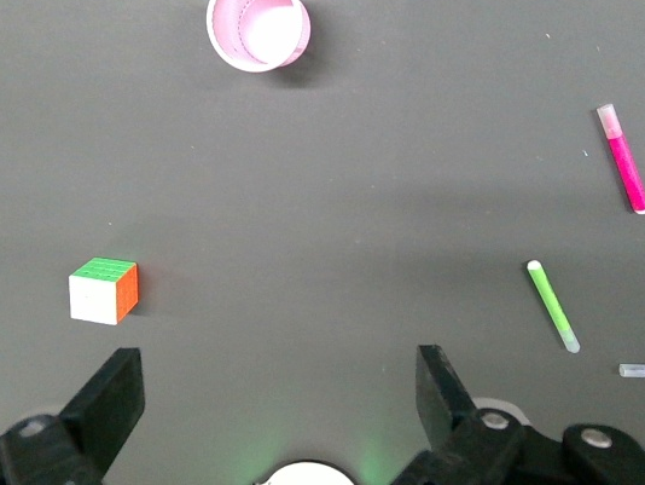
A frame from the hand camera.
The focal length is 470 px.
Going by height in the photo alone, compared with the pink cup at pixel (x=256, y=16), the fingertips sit lower.
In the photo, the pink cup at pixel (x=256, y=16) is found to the left of the gripper.
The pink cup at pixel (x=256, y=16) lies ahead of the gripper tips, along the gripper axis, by 34.8 cm.
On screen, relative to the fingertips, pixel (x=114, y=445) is lower.
